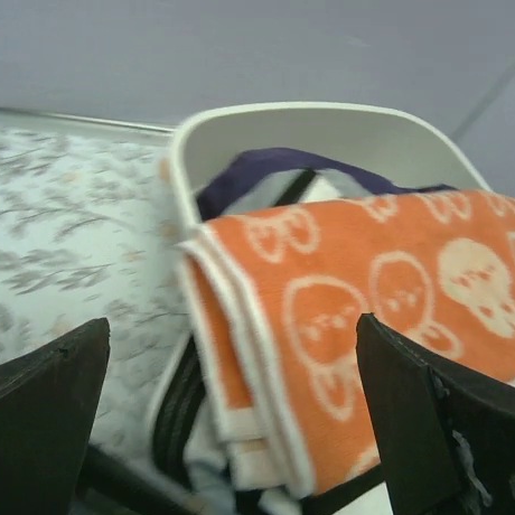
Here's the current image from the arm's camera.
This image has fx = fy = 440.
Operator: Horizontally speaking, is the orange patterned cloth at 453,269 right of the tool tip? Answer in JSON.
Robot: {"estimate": true}
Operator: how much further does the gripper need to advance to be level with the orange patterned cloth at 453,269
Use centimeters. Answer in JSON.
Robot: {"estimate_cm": 8.2}
